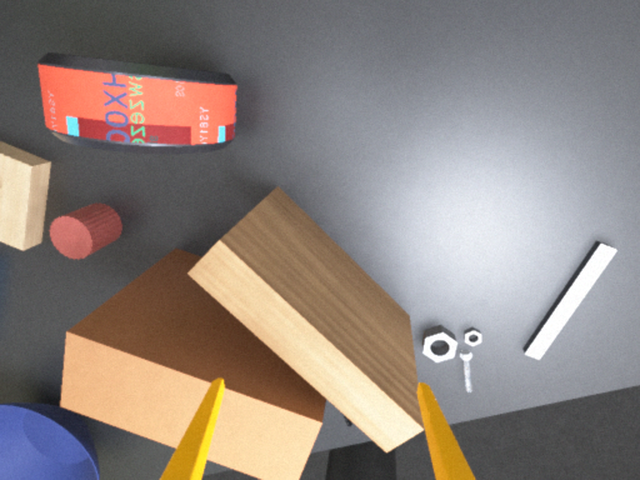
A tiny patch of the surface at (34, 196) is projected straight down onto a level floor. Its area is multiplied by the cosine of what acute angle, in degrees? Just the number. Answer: 88
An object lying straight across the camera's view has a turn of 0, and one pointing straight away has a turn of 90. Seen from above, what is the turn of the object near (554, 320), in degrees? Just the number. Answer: 70
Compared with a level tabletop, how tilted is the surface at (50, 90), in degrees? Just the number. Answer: 29
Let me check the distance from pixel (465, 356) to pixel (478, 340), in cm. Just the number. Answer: 1.4
